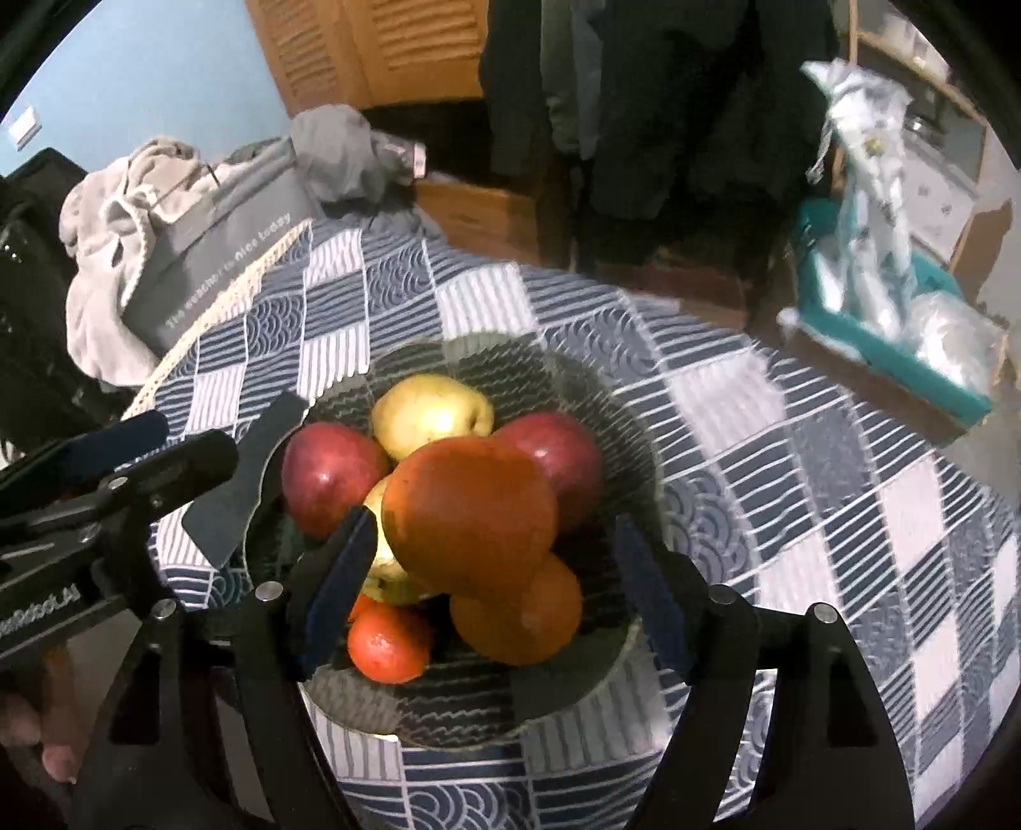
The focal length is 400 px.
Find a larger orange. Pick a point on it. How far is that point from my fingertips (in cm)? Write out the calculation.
Where the fingertips would meet: pixel (496, 521), depth ≈ 12.9 cm
Larger orange: pixel (469, 511), depth ≈ 12.4 cm
Ahead = object depth - fingertip depth = 12.4 - 12.9 = -0.5 cm
Right of the fingertips ≈ -0.9 cm
Down from the fingertips ≈ -0.5 cm
Distance = √(ahead² + right² + down²) = √((-0.5)² + (-0.9)² + (-0.5)²) = 1.1 cm
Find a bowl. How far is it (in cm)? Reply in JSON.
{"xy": [469, 701], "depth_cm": 17.3}
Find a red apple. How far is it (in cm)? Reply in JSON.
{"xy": [331, 465], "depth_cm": 19.8}
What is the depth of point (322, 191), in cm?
61.5
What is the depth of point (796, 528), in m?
0.181
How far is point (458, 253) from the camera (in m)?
0.336
